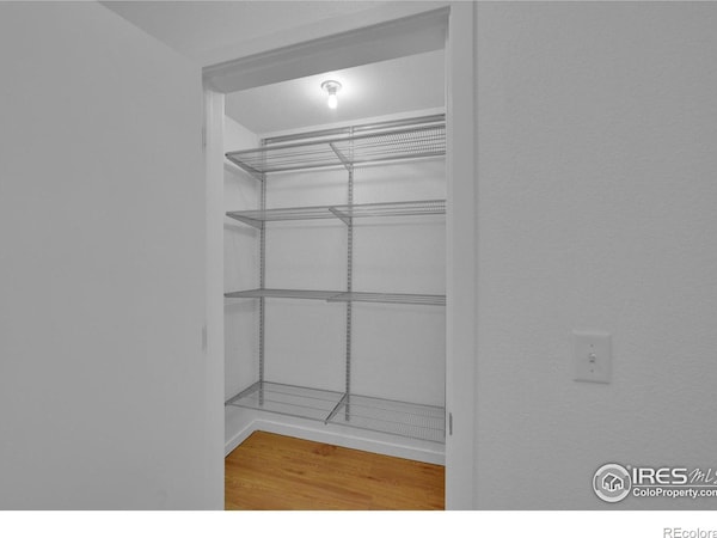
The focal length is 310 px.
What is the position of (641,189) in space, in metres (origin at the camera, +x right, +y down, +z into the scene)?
(0.55, -0.15, 0.60)

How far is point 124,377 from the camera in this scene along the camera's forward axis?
743 mm

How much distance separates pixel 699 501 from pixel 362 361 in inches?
58.8

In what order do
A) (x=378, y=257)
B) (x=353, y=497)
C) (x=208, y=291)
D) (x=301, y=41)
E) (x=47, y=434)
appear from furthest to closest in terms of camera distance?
(x=378, y=257) → (x=353, y=497) → (x=208, y=291) → (x=301, y=41) → (x=47, y=434)

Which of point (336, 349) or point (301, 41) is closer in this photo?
point (301, 41)

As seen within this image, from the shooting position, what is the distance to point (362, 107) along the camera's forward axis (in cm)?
178

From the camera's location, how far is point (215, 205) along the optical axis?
1.03 metres

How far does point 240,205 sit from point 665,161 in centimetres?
195

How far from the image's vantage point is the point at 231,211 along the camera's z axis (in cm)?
190

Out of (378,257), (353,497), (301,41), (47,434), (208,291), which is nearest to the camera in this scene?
(47,434)

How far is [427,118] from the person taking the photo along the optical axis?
5.13 ft

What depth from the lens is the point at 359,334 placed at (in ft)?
6.43

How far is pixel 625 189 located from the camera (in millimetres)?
612

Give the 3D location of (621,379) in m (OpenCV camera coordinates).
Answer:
(0.53, 0.22, 0.62)

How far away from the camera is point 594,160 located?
0.63 metres

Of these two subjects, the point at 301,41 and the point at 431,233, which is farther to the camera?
the point at 431,233

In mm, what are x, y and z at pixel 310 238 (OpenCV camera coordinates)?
(-319, -199, 2028)

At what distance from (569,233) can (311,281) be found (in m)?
1.59

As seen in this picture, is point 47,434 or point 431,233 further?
point 431,233

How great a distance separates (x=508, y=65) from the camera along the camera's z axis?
2.24 ft

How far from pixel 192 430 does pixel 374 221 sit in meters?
1.39

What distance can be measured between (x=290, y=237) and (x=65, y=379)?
1.51 m

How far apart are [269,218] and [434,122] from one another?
1.12 m
